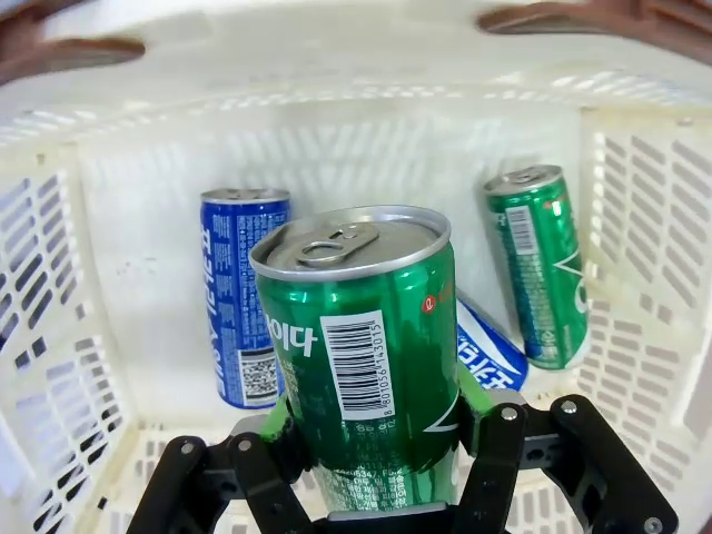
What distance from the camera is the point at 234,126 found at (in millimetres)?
233

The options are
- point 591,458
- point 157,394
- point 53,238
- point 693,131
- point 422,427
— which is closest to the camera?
point 591,458

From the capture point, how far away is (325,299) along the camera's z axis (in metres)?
0.093

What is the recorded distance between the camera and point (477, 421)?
0.108m

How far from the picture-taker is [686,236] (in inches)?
6.46

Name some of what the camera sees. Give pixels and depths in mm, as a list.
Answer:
- partly hidden blue-and-white can (490, 350): 241 mm
- slim green can (361, 356): 97 mm
- basket (67, 333): 219 mm
- blue can (240, 295): 220 mm

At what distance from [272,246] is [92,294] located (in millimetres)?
222

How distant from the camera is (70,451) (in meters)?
0.198

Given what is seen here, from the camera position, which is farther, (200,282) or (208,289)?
(200,282)

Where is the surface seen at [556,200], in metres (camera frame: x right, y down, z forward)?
(0.116, -0.042, 0.213)

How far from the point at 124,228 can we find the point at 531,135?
11.24 inches

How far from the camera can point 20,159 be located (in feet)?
0.562

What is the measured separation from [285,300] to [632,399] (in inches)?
9.51

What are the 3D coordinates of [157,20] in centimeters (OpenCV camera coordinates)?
(-3.3, -4.1, 5.1)

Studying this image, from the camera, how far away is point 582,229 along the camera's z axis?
0.858 feet

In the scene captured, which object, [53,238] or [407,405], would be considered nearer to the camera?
[407,405]

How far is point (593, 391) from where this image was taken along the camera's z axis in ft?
0.856

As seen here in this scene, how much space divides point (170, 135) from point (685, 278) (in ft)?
1.043
